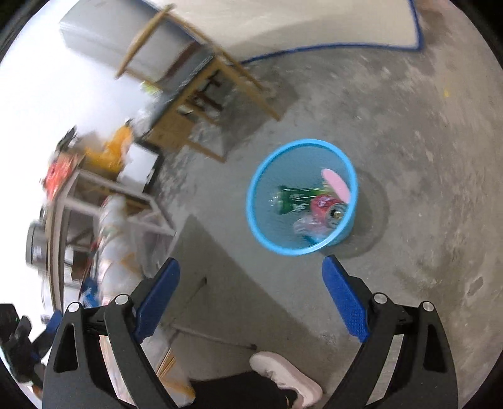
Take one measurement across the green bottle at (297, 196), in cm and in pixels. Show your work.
Real size ≈ 5.7 cm
Endpoints: (296, 211), (298, 188)
Apparent size = sqrt((298 - 296)^2 + (211 - 188)^2) = 23 px
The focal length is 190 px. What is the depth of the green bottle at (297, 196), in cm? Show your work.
Depth = focal length * real size / apparent size = 190 * 5.7 / 23 = 47.1 cm
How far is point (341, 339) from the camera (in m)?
0.394
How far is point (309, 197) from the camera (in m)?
0.463
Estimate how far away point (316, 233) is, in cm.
43.9
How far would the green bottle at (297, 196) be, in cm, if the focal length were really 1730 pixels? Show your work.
Depth = focal length * real size / apparent size = 1730 * 5.7 / 23 = 428.7 cm
